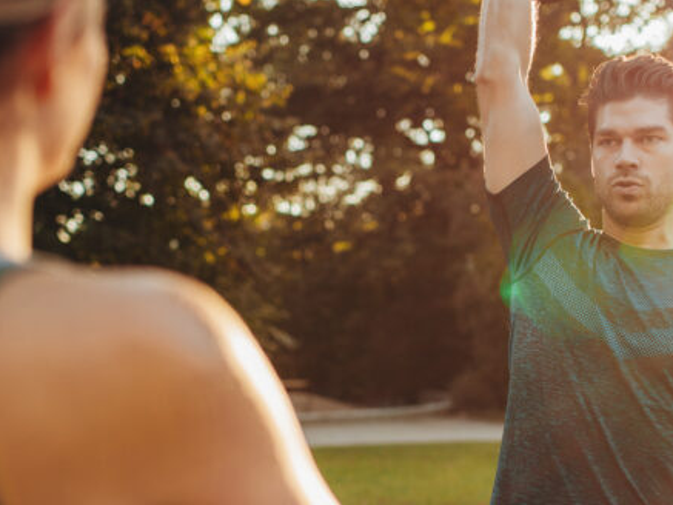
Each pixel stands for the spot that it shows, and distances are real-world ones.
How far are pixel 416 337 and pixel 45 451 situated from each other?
28.5 meters

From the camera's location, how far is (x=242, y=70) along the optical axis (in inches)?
839

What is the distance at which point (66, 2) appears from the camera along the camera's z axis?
114 centimetres

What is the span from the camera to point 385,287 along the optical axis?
2931cm

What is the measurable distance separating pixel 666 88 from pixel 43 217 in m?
15.3

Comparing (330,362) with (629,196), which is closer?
(629,196)

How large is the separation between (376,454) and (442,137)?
12525 mm

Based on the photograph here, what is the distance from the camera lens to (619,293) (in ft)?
10.6

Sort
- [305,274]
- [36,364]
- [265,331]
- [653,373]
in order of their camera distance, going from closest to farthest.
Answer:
[36,364] → [653,373] → [265,331] → [305,274]

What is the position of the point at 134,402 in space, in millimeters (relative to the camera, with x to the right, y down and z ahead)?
(-169, 126, 1020)

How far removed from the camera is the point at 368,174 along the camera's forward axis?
94.6ft

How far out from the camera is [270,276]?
834 inches

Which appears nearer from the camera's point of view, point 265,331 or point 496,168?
point 496,168

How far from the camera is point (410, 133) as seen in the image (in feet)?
99.5

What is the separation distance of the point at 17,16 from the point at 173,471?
426 mm

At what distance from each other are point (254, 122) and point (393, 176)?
8581 millimetres

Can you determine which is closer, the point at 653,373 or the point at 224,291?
the point at 653,373

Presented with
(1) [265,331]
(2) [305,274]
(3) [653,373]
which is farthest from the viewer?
(2) [305,274]

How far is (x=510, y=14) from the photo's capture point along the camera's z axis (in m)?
3.13

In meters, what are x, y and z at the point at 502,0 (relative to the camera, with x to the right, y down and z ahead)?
(0.43, -0.65, 3.14)

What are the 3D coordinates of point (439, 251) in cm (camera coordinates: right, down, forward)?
(244, -2, 2882)

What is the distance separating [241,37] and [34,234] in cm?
931

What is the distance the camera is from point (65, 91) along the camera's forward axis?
1.19 meters
